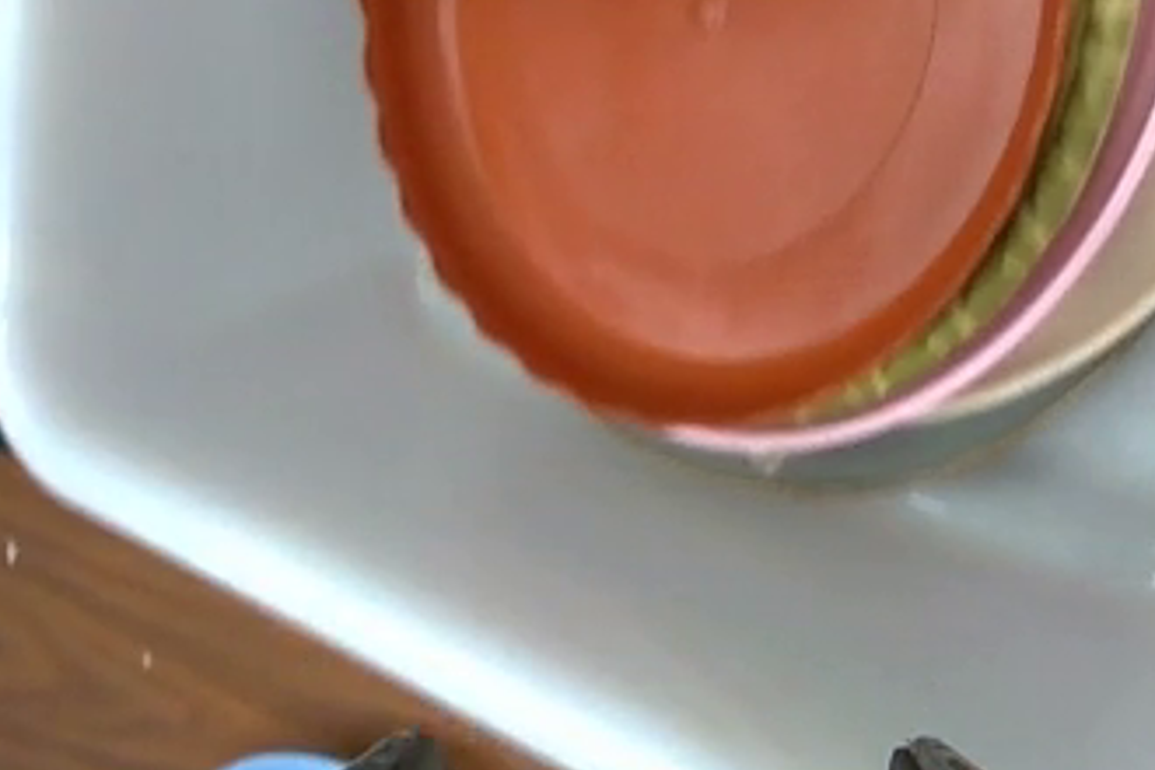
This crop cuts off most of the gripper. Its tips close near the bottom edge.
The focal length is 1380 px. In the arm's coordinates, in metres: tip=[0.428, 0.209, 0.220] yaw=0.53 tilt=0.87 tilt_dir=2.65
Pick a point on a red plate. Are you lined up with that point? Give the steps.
Red plate: pixel (715, 47)
Going straight down, the gripper lands at: (1129, 544)
Gap right in the picture ≈ -0.077 m
Gap up in the picture ≈ 0.108 m
Picture right, in the arm's axes = (cos(yaw), sin(yaw)) = (cos(0.53), sin(0.53)) = (0.863, 0.506)
Picture up, in the arm's axes = (-sin(yaw), cos(yaw)) = (-0.506, 0.863)
Move = gap right × picture right + gap up × picture up = -0.077 × (0.863, 0.506) + 0.108 × (-0.506, 0.863) = (-0.121, 0.054) m
New position = tip + move = (0.428, 0.209) + (-0.121, 0.054) = (0.307, 0.263) m
Length of the move = √((-0.121)² + 0.054²) = 0.133 m
Lined up (within 0.02 m)? 0.133 ≥ 0.02, so no
